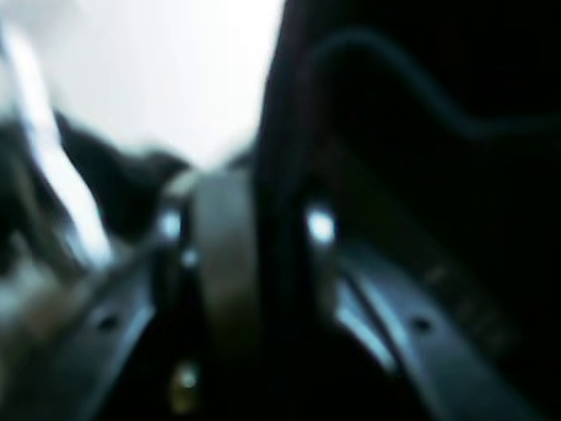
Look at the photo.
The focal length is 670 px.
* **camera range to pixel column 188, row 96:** 0.389 meters
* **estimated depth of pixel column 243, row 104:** 0.375 meters
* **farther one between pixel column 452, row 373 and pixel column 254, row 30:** Pixel column 254, row 30
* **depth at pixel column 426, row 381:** 0.071 meters
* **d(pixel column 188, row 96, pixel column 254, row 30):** 0.057 meters
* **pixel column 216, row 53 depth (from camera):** 0.402 meters
